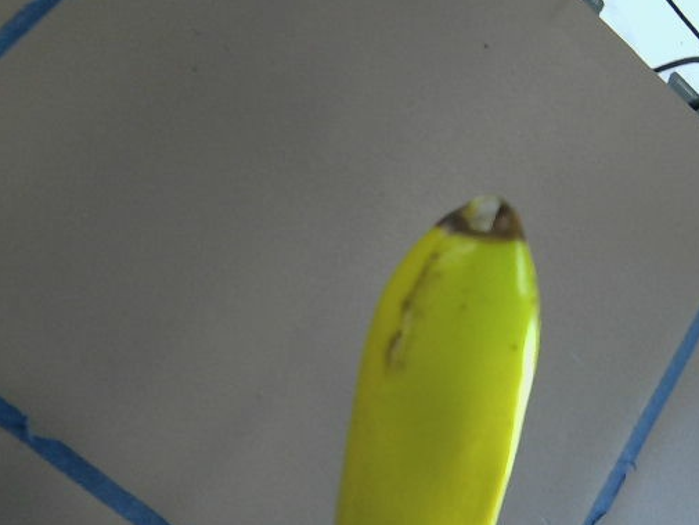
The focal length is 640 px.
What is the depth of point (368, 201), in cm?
35.0
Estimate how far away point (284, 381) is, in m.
0.321
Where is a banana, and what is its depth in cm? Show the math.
Pixel: (447, 367)
Edge pixels: (357, 390), (521, 423)
Size in the image = √((521 - 357)² + (423 - 390)²) = 167 px
True size ≈ 3.1 cm
Depth = focal length · true size / size in the image = 640 · 3.1 / 167 = 11.9 cm
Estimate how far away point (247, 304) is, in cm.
32.1
